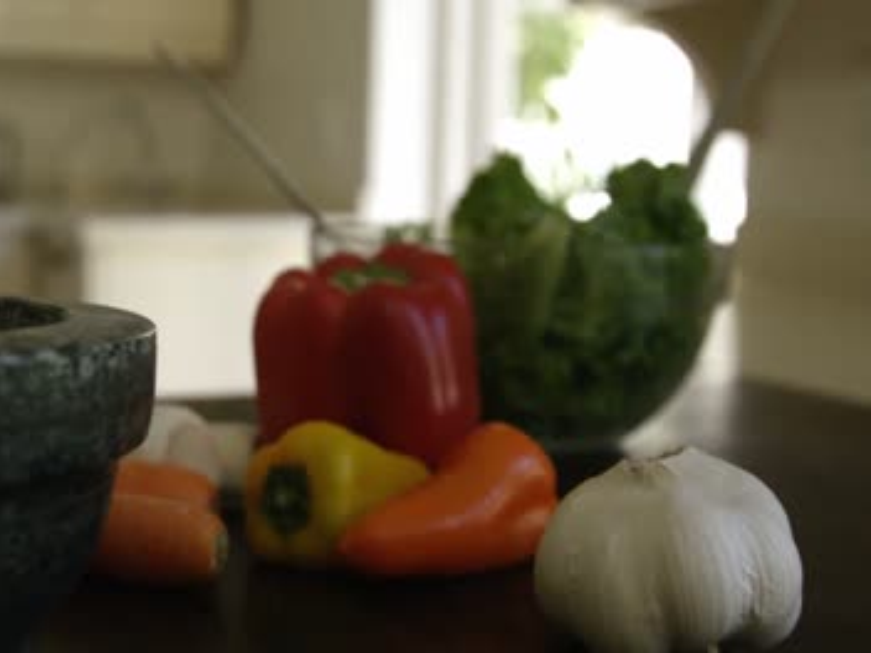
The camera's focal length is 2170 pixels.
How wide do my fingers need to spread to hold the yellow bell pepper seen at (317, 490) (m)? Tell me briefly.
Answer: The real-world width of the yellow bell pepper seen at (317, 490) is close to 0.050 metres.
Check whether the width of the red bell pepper seen at (369, 349) is under 0.2 metres.
Answer: yes
